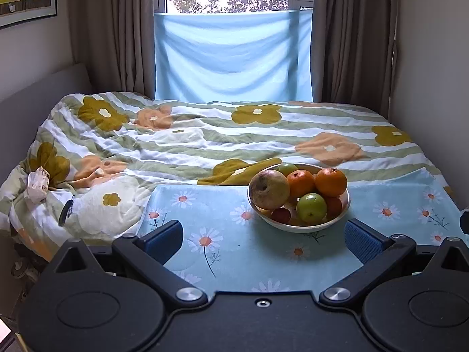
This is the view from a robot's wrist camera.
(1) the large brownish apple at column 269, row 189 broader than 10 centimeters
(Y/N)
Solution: N
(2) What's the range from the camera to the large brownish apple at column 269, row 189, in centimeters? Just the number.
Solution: 41.8
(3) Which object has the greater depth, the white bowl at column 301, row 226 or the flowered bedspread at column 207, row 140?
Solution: flowered bedspread
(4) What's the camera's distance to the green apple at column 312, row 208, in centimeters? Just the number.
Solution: 42.0
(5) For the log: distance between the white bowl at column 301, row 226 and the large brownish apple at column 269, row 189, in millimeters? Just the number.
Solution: 81
